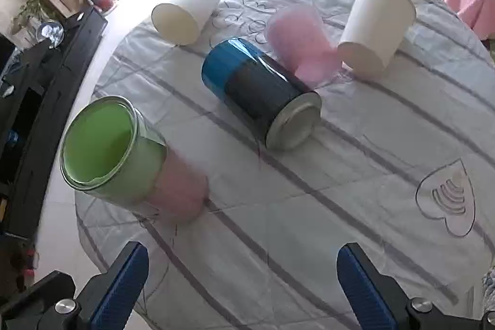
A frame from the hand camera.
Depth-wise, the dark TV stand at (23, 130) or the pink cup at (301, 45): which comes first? The pink cup is nearer the lens.
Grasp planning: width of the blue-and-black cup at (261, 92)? Looks like 5.7 centimeters.
